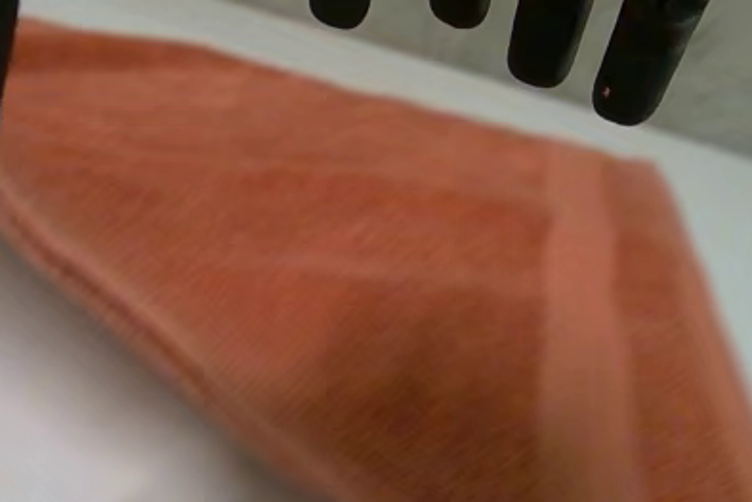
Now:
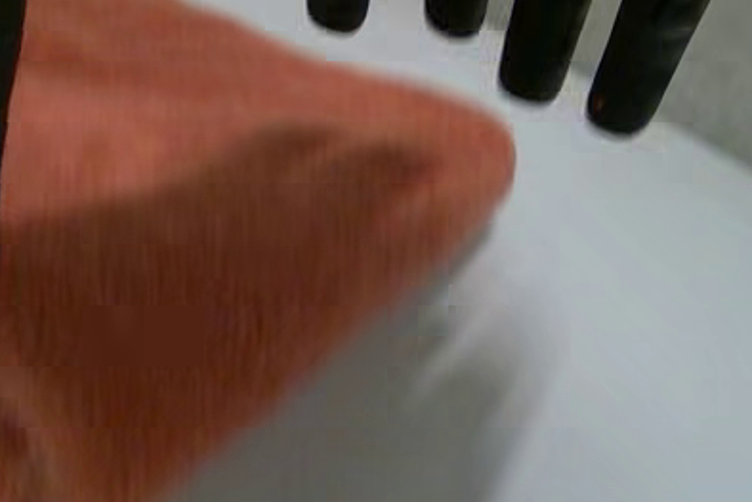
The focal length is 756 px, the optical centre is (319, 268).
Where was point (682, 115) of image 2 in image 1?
[739, 147]
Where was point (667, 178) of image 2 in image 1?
[738, 222]
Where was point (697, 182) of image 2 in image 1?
out of view
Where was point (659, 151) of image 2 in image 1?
[724, 193]
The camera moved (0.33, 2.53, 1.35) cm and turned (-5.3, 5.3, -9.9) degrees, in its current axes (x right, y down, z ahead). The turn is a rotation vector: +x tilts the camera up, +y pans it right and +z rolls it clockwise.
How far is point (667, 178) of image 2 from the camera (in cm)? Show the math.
In image 1: (738, 222)
Lens distortion: small
Corrected for the turn = (738, 222) rotated by (5.3, -5.3, 9.9) degrees = (660, 220)
Parallax in y = 220 − 178 = 42 px
Pixels from centre = 220 − 268 = -48 px
Depth = (focal length × move down − pixels from centre × move ahead) ÷ parallax = (756 × 2.53 − (-48) × 1.35) ÷ 42 = (1912.68 − (-64.8)) ÷ 42 = 1977.48 ÷ 42 = 47.1 cm
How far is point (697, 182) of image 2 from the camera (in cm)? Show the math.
In image 1: out of view, so can't triangulate
Estimated depth ≈ 49.0 cm
